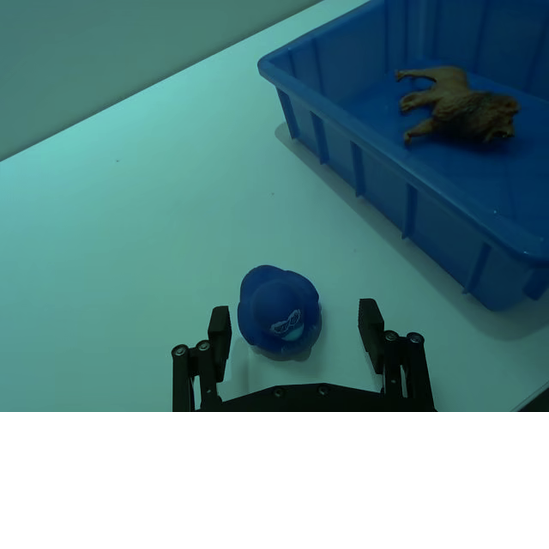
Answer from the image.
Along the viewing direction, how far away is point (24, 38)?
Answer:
About 0.371 m.
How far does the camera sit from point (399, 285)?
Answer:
Around 0.190 m.
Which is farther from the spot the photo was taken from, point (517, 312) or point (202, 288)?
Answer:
I'd go with point (202, 288).
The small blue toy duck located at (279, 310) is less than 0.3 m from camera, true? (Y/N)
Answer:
Y.
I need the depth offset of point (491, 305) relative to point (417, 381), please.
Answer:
Just about 0.028 m.
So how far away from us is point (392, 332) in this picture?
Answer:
Looks like 0.155 m.
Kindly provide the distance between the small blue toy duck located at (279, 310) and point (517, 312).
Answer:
Around 0.120 m, point to point.
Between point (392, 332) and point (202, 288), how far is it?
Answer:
Roughly 0.119 m in a straight line.
